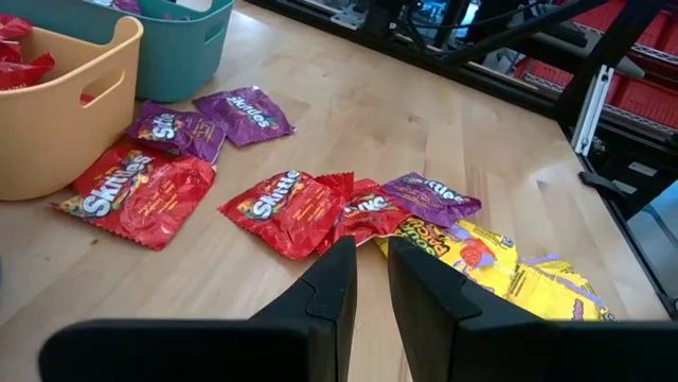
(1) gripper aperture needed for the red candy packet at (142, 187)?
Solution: 7.0 cm
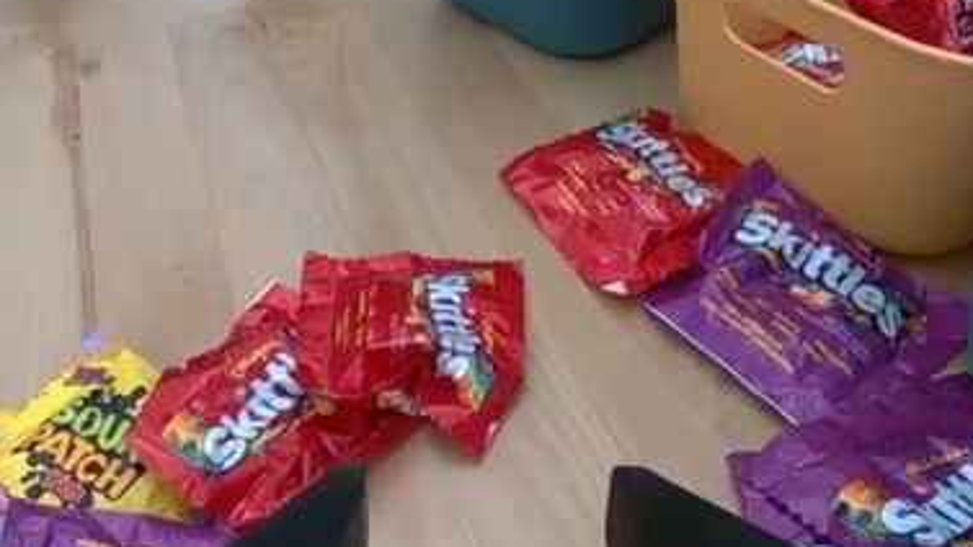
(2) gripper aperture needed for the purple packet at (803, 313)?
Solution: 7.2 cm
